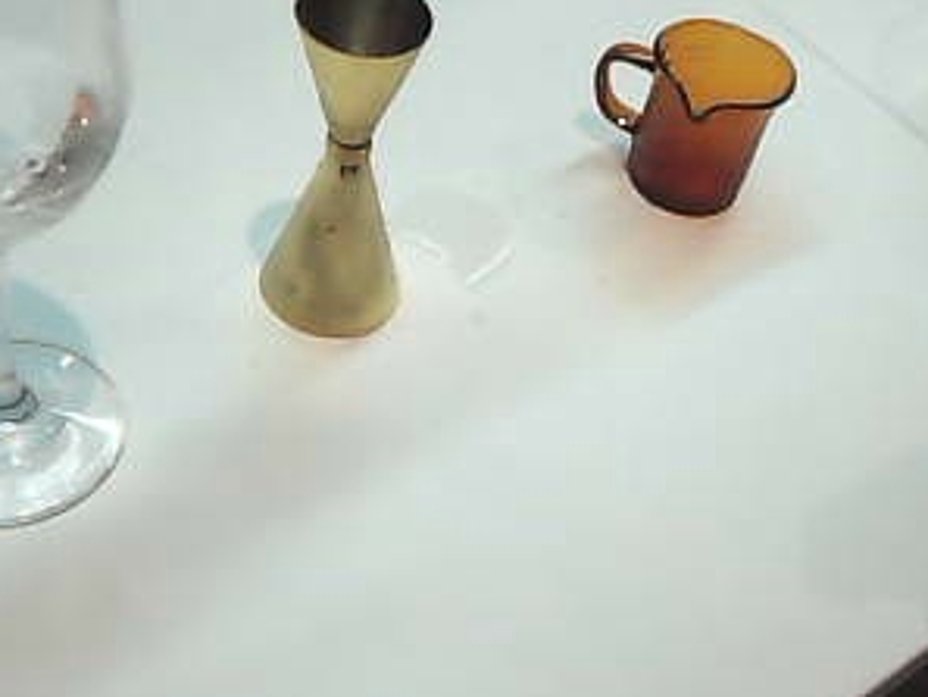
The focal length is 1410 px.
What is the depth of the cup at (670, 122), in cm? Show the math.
Actual size ≈ 7.7 cm
Opposite edges: (635, 185), (725, 24)
Size in pixels = √((725 - 635)² + (185 - 24)²) = 184 px
Depth = focal length · actual size / size in pixels = 1410 · 7.7 / 184 = 59.0 cm
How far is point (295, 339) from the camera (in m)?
0.510
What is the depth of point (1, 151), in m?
0.328
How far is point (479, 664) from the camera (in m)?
0.434
